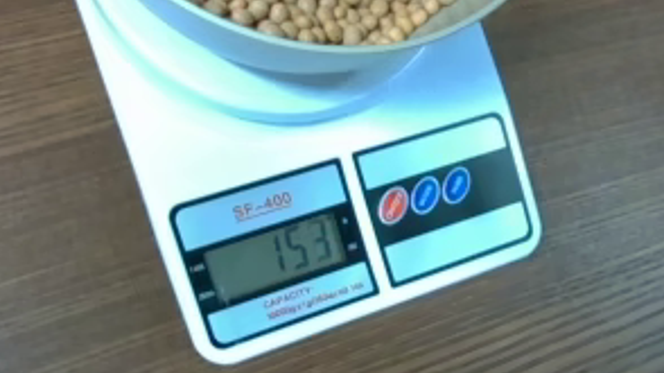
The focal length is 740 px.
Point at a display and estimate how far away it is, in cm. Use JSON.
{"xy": [281, 256], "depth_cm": 28.0}
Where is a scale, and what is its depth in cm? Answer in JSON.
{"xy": [335, 188], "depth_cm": 28.6}
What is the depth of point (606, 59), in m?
0.350
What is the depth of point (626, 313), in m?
0.340
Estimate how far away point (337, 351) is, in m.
0.301
